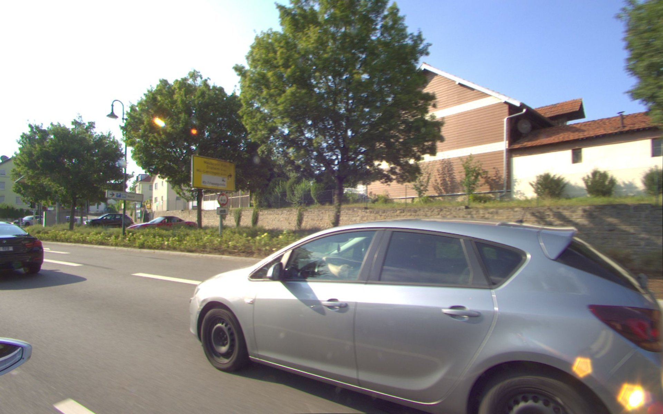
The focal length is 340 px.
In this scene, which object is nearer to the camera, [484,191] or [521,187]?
[521,187]

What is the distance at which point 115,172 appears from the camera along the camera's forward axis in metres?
23.3

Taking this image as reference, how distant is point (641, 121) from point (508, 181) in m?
5.83

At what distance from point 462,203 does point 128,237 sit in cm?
1663

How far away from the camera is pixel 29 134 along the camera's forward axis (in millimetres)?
21481

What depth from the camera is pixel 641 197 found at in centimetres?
1421

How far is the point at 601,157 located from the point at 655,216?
4848 mm

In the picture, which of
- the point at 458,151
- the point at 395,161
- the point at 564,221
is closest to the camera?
the point at 395,161

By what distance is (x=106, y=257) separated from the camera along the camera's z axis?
484 inches

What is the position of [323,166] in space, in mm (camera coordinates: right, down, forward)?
(-305, -1649, 12302)

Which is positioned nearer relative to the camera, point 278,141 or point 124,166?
point 278,141

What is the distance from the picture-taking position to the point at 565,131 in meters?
17.8

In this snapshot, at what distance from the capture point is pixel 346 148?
12370 mm

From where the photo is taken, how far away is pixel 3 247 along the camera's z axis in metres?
7.91

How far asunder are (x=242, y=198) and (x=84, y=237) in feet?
65.1

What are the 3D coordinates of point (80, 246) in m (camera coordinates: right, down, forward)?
(-12.22, 1.56, 16.51)

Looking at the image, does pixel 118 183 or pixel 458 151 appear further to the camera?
pixel 118 183

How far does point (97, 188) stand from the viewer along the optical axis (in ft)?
73.5

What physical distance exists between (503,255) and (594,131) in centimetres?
1830

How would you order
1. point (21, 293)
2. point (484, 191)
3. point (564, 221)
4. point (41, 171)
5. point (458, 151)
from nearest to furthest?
point (21, 293) < point (564, 221) < point (484, 191) < point (458, 151) < point (41, 171)

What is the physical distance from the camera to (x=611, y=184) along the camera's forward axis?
14.4 meters

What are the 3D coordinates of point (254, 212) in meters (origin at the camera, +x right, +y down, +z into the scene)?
(-6.94, -0.07, 30.50)

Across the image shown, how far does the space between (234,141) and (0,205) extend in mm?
68884
